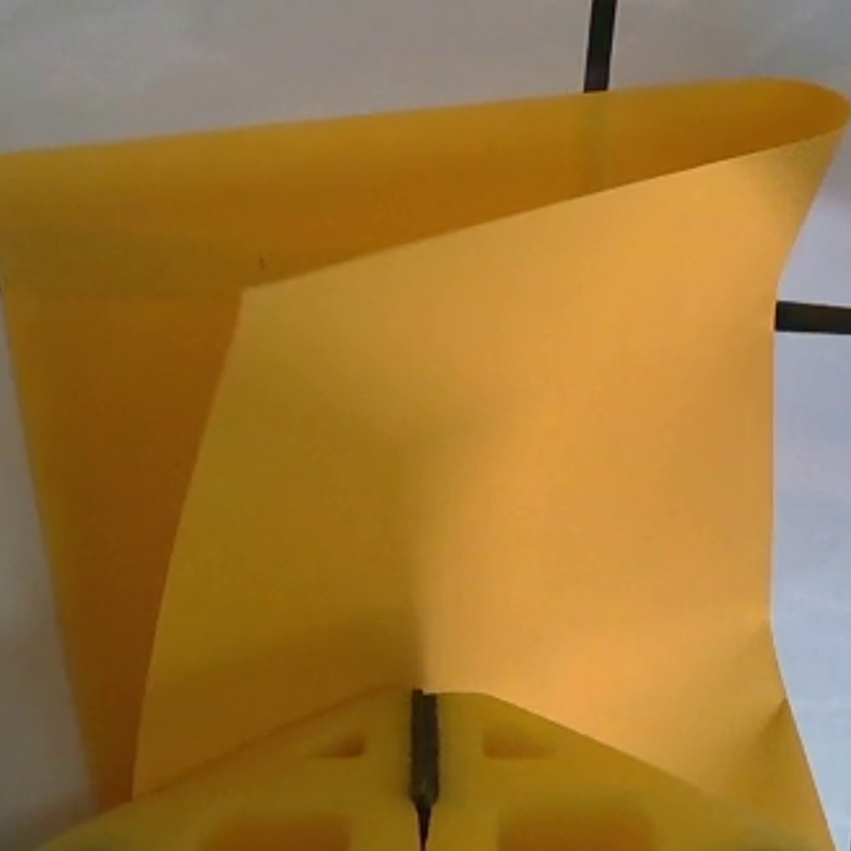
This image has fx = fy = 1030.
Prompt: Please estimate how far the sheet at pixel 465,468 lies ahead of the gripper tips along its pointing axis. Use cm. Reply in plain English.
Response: It's 1.2 centimetres.

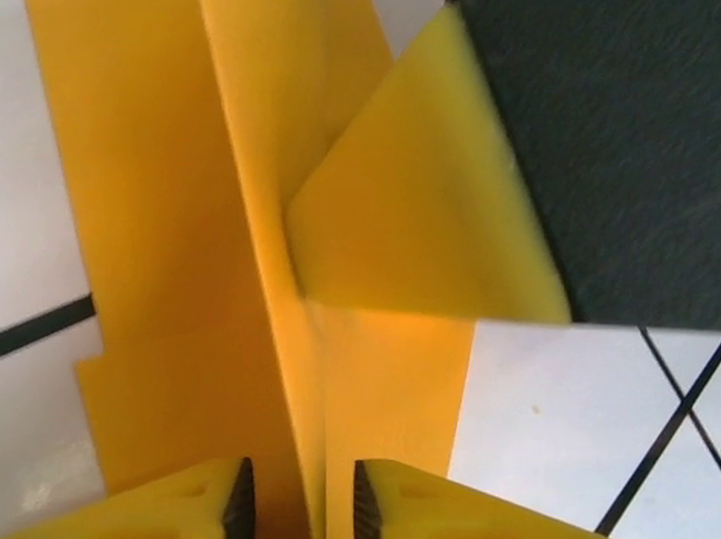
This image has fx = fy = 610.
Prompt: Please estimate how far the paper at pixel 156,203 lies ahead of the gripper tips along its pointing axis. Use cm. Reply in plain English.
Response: It's 3.8 centimetres.

